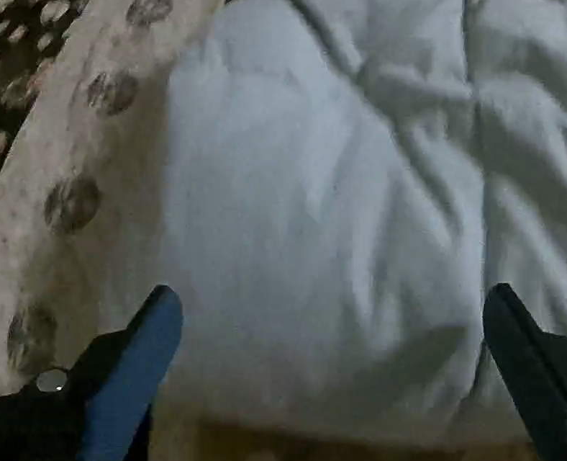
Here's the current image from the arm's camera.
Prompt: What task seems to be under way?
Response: The gripper seems to be handling or about to fold a piece of padded fabric.

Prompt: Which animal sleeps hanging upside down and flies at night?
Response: A bat

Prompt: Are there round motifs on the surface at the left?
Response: Yes, a row of dark round motifs runs along the left side.

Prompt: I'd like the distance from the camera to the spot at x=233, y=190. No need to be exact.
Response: Looking through the camera, the spot at x=233, y=190 is about 17 cm away.

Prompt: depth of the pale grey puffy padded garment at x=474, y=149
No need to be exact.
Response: The depth of the pale grey puffy padded garment at x=474, y=149 is 17 cm.

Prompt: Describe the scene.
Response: A pale, puffy padded fabric item with stitched seams fills most of the dim, slightly blurry view. It lies on a beige patterned surface with a row of dark round motifs on the left. Two dark gripper fingers reach in from the lower corners.

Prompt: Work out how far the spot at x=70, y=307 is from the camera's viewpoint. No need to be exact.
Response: From the lens, the spot at x=70, y=307 is about 30 cm away.

